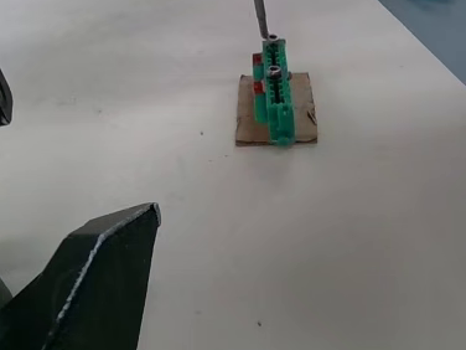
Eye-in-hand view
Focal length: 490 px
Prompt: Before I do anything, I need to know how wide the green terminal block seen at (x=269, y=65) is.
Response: Approximately 0.5in.

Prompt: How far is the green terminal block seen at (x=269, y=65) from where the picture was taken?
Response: Around 6.7in.

